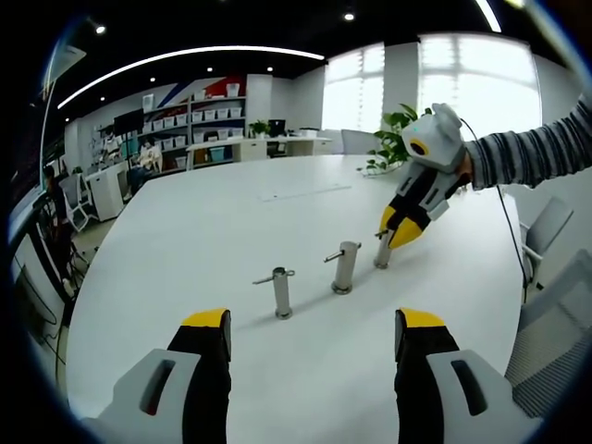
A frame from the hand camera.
camera depth of the spot at column 259, row 191 (inches):
21.4
true distance the spot at column 259, row 191 to the spot at column 332, row 95 (inches):
163.7
depth of the spot at column 191, row 282 (inches):
8.8
the spot at column 156, row 166 camera distance (inches):
118.7
